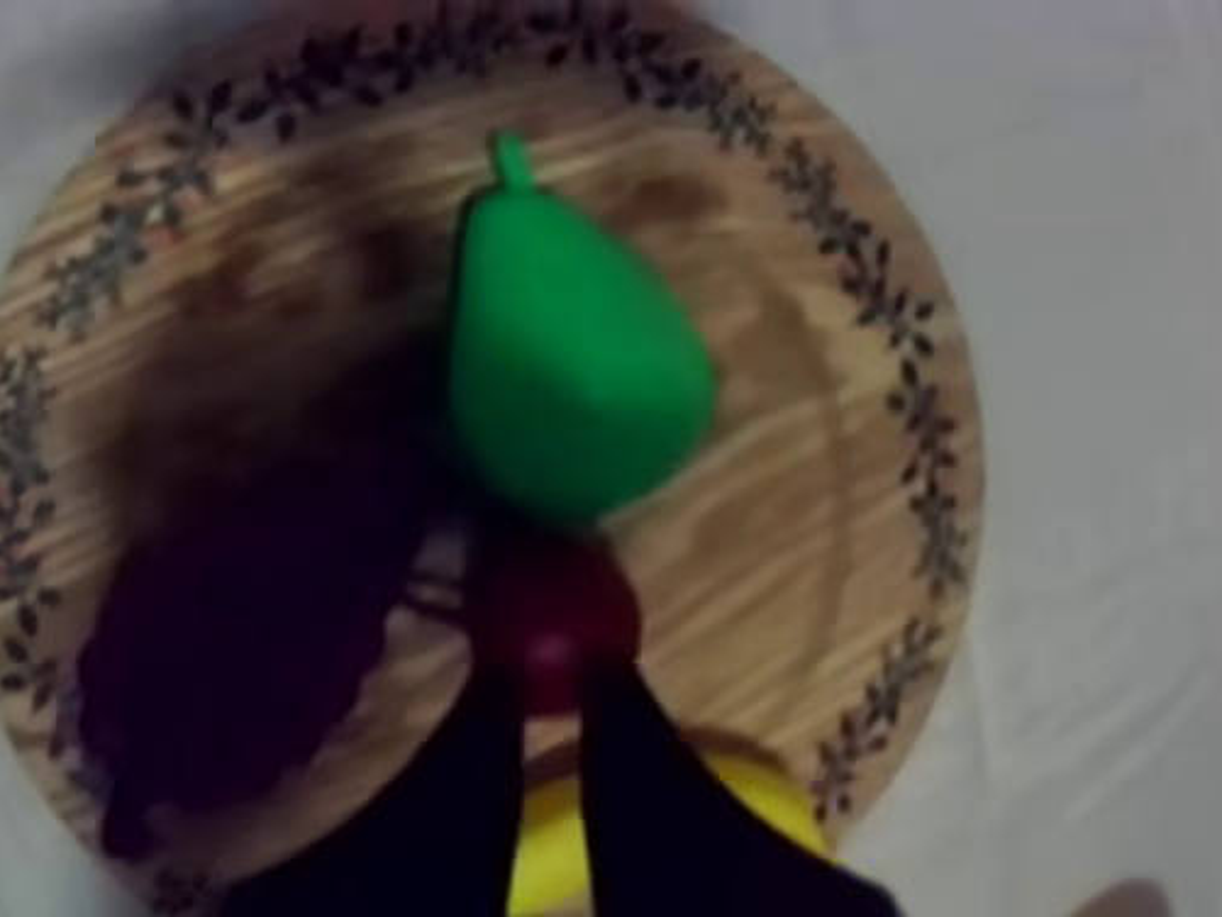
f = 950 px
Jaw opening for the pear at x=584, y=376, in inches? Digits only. 2.8
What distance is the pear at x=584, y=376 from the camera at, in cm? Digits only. 21.1
